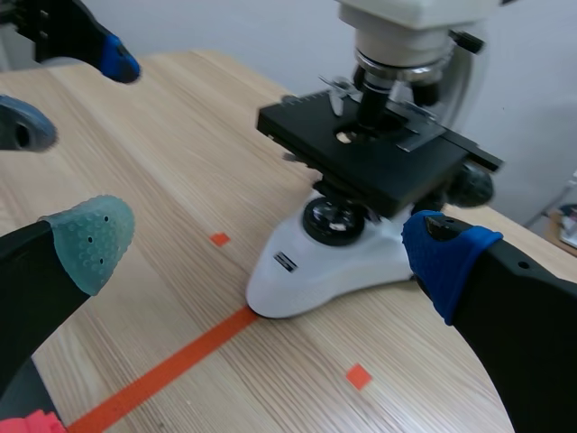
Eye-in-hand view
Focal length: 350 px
Judging by eye, the microscope at <361, 225> is 35.6 centimeters from the camera.
Judging by eye, the spot at pixel <176, 207> is 45.6 centimeters from the camera.
Judging by eye, the spot at pixel <384, 395> is 32.1 centimeters from the camera.
Judging by eye, the spot at pixel <380, 313> is 38.8 centimeters from the camera.
Judging by eye, the spot at pixel <326, 306> is 38.3 centimeters from the camera.
Judging by eye, the spot at pixel <71, 307> is 9.2 centimeters from the camera.
